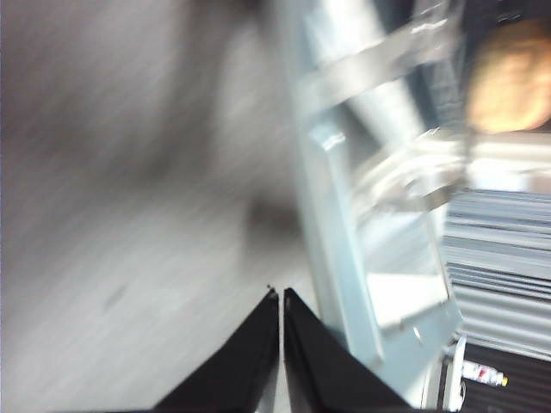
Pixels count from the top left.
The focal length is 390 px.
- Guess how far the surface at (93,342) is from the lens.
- Around 5.8in.
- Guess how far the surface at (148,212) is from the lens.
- Around 6.4in.
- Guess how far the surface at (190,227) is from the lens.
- Around 7.3in.
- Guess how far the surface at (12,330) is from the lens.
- Around 4.8in.
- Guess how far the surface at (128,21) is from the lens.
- Around 5.7in.
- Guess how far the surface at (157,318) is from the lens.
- Around 6.8in.
